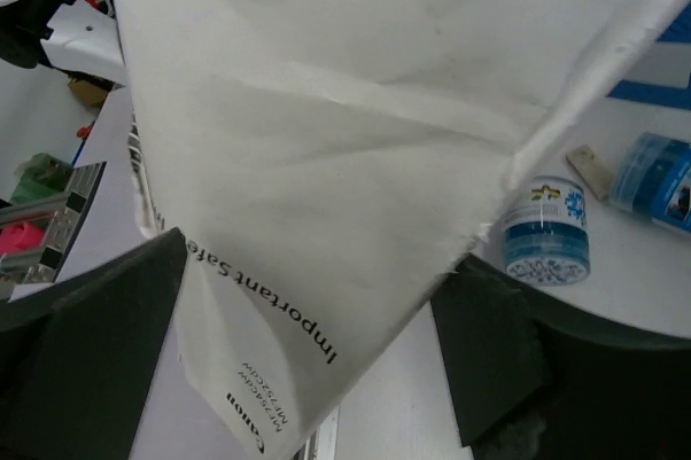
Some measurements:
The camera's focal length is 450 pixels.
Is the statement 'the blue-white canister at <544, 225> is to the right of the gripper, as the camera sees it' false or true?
true

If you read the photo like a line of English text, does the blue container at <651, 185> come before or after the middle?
after

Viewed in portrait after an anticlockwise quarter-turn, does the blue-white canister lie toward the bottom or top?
top

